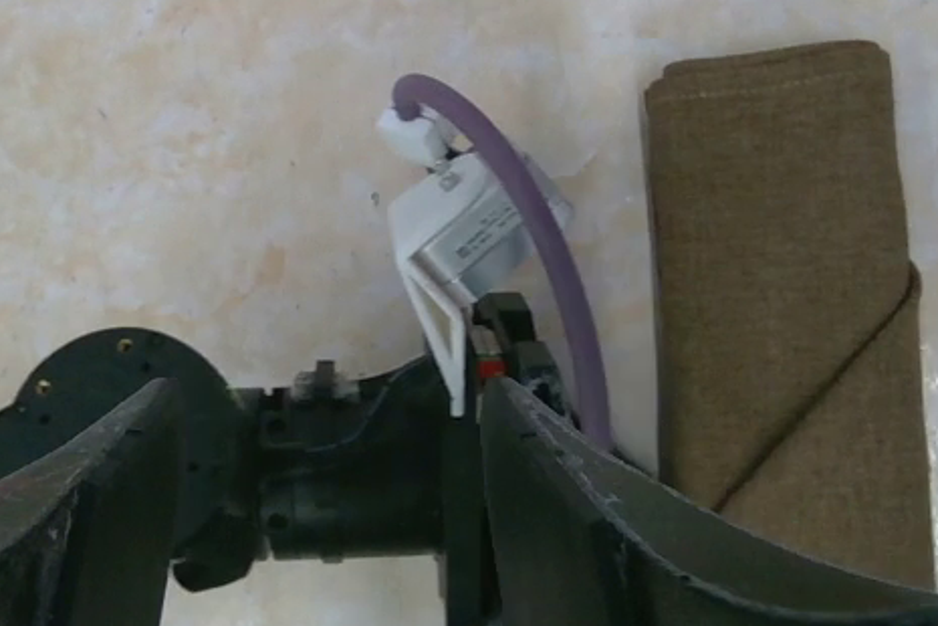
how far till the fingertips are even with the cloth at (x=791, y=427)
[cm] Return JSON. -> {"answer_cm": 7.3}
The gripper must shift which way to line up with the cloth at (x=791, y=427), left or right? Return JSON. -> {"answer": "right"}
